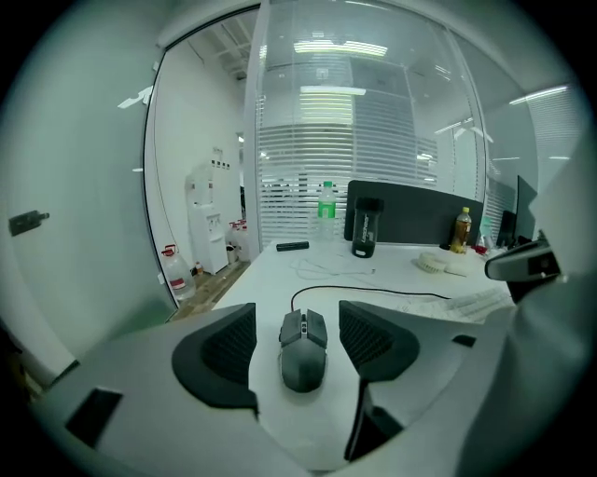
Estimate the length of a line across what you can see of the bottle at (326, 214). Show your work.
Real size ≈ 21.6 cm
Edge pixels: (326, 181), (326, 241)
Size in pixels = 241 - 181 = 60 px
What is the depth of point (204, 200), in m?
1.431
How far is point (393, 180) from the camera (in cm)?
50.9
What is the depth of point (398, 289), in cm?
27.6
